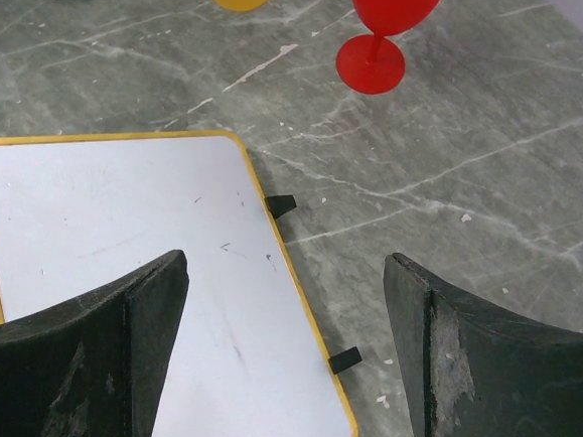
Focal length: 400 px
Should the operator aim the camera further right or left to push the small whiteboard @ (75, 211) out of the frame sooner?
Right.

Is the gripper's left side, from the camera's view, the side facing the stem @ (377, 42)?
No.

